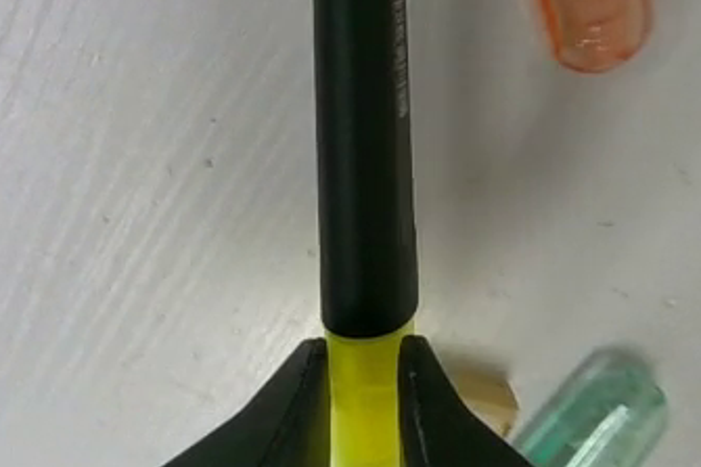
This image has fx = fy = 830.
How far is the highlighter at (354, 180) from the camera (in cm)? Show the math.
Physical span: about 1.5 cm
Edge pixels: (319, 182), (411, 179)
Apparent span = sqrt((411 - 319)^2 + (182 - 179)^2) = 92 px
Distance from the camera = focal length * physical span / apparent span = 830 * 1.5 / 92 = 13.5 cm
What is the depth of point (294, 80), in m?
0.168
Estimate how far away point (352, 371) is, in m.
0.142
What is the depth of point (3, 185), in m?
0.172
